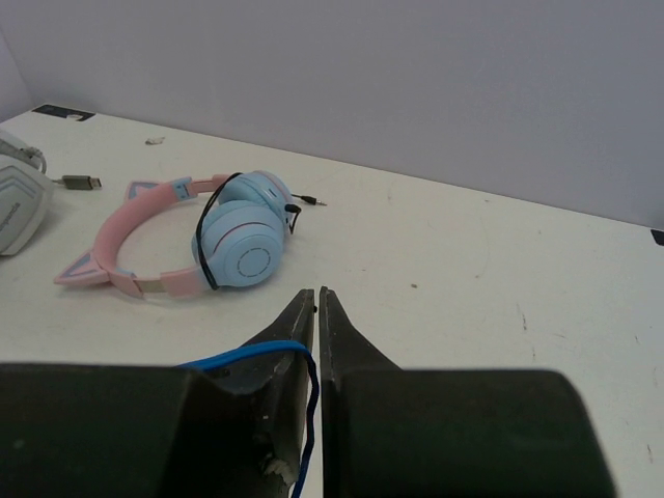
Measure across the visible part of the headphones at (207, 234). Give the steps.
True size ≈ 20.5 cm
Endpoints: (93, 244), (294, 227)
Size in pixels = √((294 - 93)² + (244 - 227)²) = 202 px
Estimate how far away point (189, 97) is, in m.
0.632
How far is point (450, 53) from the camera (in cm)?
48.0
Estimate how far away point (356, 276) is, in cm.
43.5
